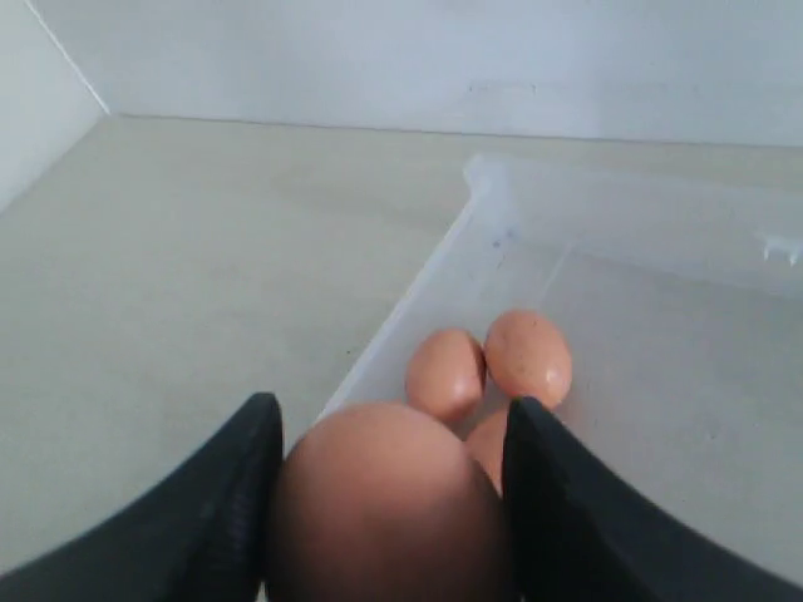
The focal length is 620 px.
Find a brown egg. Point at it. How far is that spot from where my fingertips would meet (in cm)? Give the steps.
Where the fingertips would meet: at (397, 439), depth ≈ 12.0 cm
Brown egg: at (528, 356), depth ≈ 31.2 cm
Ahead = object depth − fingertip depth = 31.2 − 12.0 = 19.2 cm
Right of the fingertips ≈ 6.6 cm
Down from the fingertips ≈ 0.9 cm
Distance = √(ahead² + right² + down²) = √(19.2² + 6.6² + 0.9²) = 20.3 cm
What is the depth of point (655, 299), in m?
0.367
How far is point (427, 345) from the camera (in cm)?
34.2
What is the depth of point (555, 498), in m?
0.089
